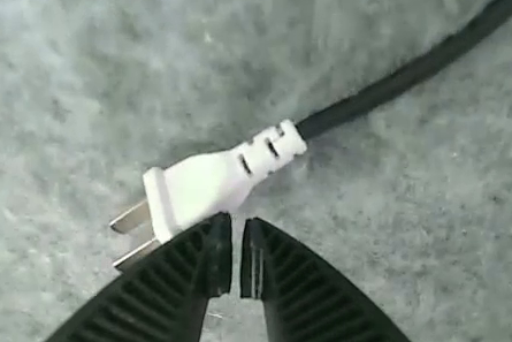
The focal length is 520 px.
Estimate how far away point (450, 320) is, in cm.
15.2
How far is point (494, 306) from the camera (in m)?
0.149
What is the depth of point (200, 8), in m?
0.118
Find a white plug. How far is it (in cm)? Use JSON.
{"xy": [205, 185], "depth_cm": 12.3}
